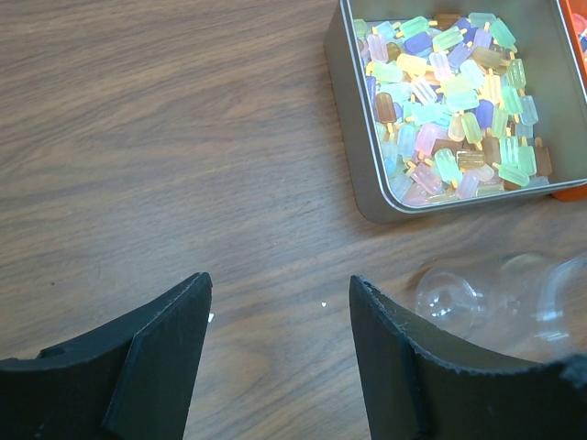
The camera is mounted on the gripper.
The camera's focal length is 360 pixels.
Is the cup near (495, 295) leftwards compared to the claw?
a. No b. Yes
a
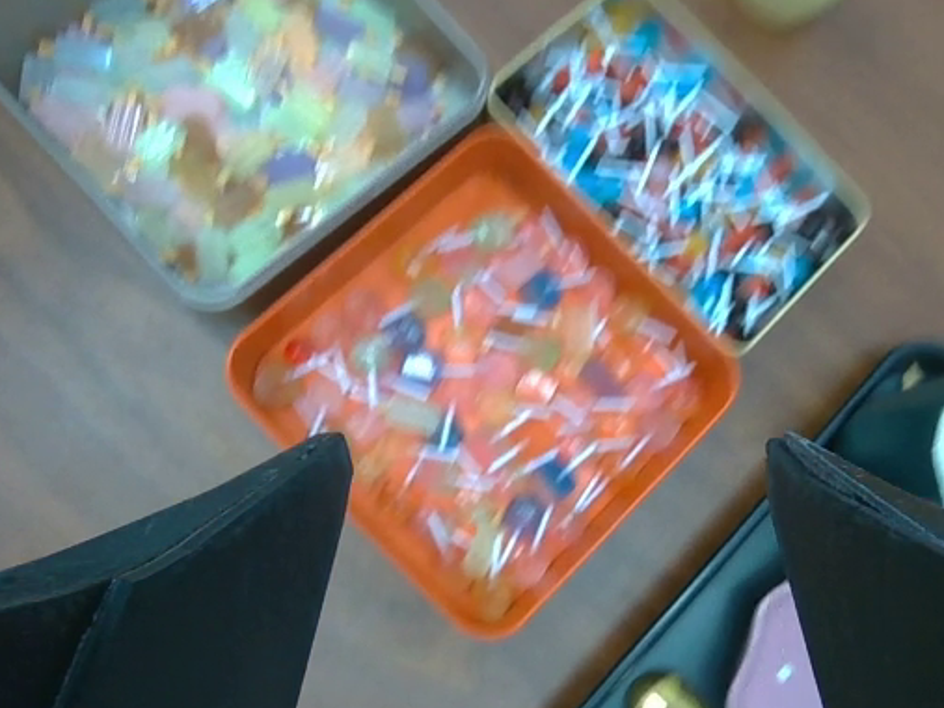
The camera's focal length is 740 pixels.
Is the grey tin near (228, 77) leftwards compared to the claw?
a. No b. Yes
b
